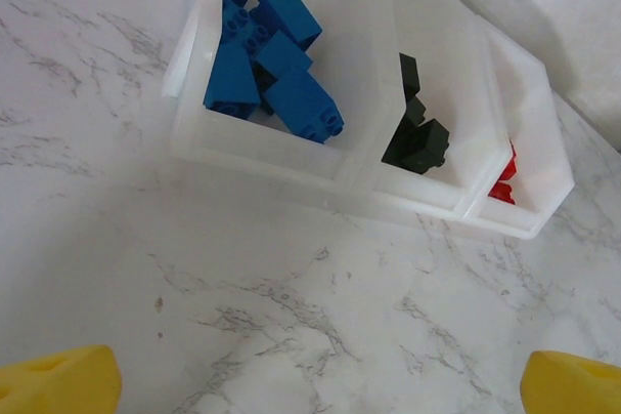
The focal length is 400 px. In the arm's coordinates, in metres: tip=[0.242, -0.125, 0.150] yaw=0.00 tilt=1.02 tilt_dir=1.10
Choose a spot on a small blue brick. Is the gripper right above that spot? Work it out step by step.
Small blue brick: pixel (298, 97)
Going straight down, the gripper lands at: (158, 376)
Gap right in the picture ≈ 0.049 m
Gap up in the picture ≈ 0.166 m
Picture right, in the arm's axes = (cos(yaw), sin(yaw)) = (cos(0.00), sin(0.00)) = (1.000, 0.000)
Picture up, in the arm's axes = (-sin(yaw), cos(yaw)) = (0.000, 1.000)
Move = gap right × picture right + gap up × picture up = 0.049 × (1.000, 0.000) + 0.166 × (0.000, 1.000) = (0.049, 0.166) m
Target = tip + move = (0.242, -0.125) + (0.049, 0.166) = (0.291, 0.041) m
Length of the move = √(0.049² + 0.166²) = 0.173 m
Lined up (within 0.02 m)? 0.173 ≥ 0.02, so no
